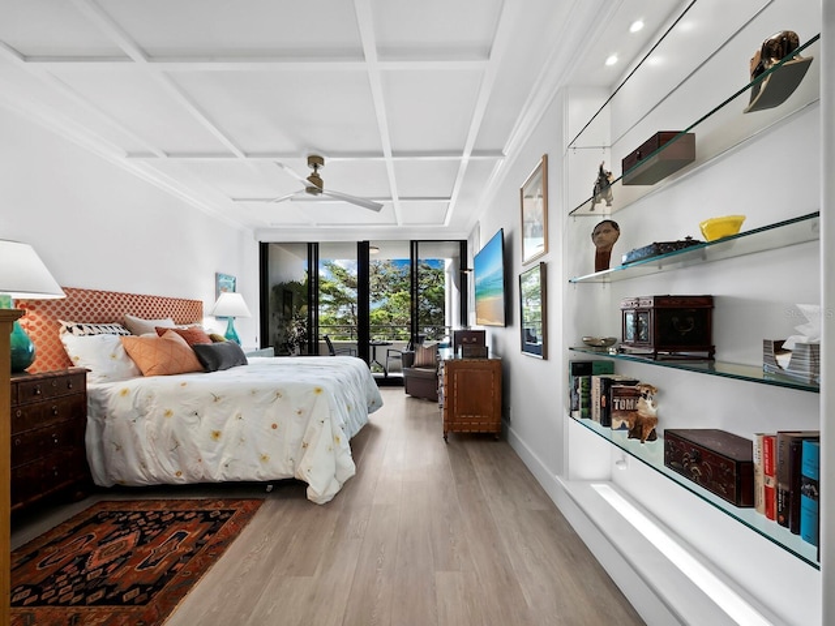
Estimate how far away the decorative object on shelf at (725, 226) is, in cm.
127.5
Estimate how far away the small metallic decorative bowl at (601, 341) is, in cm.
207.4
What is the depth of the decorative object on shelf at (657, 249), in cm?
148.7
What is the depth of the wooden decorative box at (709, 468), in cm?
124.7
